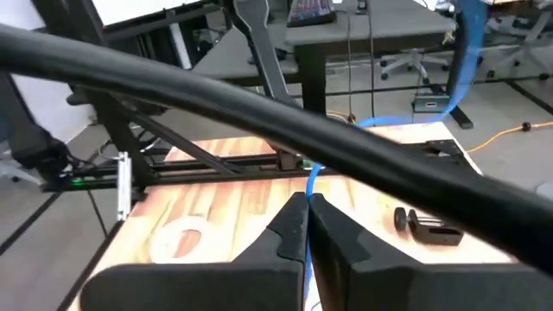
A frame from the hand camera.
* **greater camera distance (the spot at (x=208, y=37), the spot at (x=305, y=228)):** the spot at (x=208, y=37)
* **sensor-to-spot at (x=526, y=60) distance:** 2.64 m
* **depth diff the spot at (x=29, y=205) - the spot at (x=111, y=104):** 1.33 m
